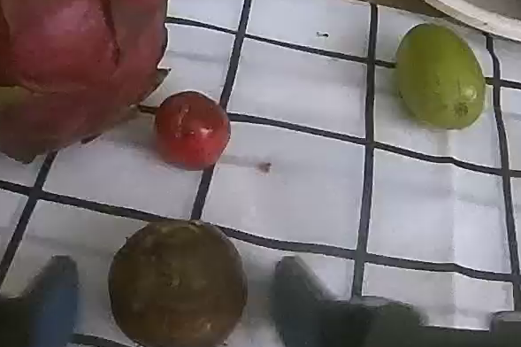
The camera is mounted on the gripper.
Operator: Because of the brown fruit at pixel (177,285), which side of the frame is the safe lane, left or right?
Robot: right
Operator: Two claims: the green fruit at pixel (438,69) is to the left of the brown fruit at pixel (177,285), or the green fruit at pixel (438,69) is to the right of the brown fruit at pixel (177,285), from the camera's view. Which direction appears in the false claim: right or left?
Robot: left
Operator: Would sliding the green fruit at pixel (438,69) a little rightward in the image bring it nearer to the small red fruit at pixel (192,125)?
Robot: no
